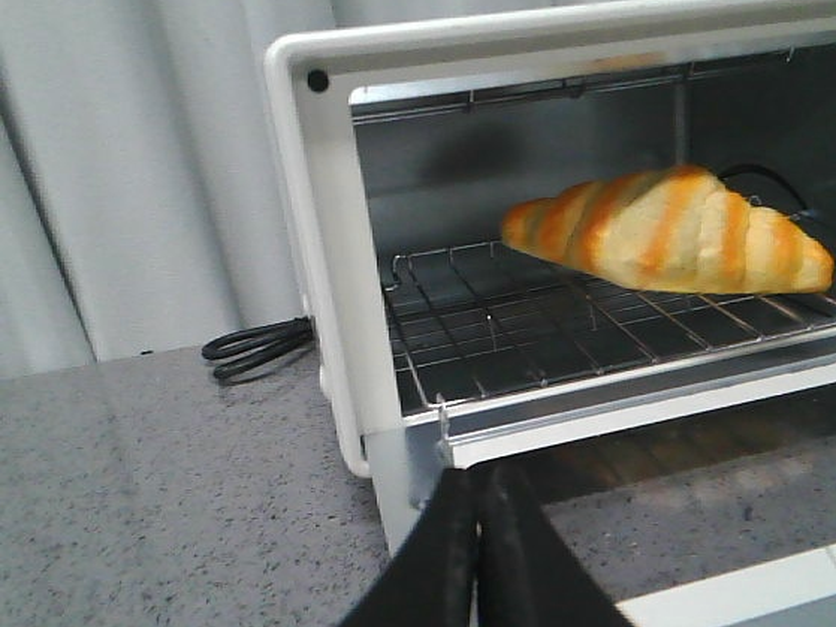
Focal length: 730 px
If I'm looking through this camera, how far away is the bread?
Answer:
approximately 32.2 cm
If I wanted my jaws lined up with the bread, how far would I slide sideways?
Answer:
8.6 cm to the right
